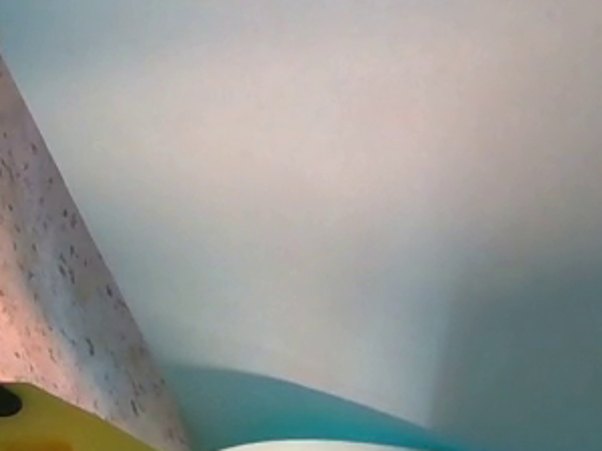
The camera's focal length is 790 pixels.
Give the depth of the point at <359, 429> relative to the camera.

That's 0.096 m.

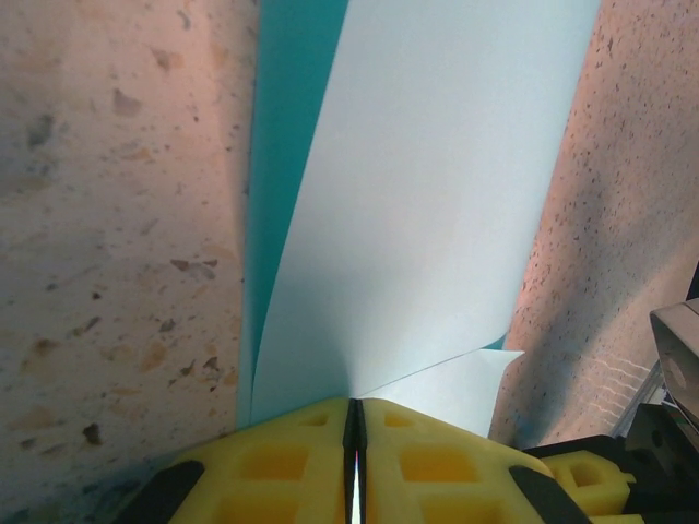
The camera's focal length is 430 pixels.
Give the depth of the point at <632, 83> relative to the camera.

That's 0.163 m.

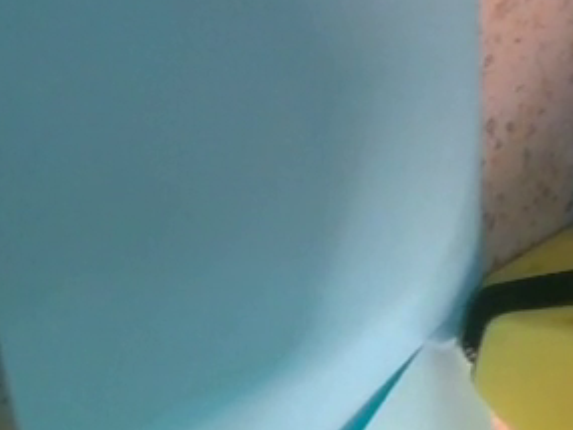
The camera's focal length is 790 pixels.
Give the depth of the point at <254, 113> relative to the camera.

That's 0.104 m.

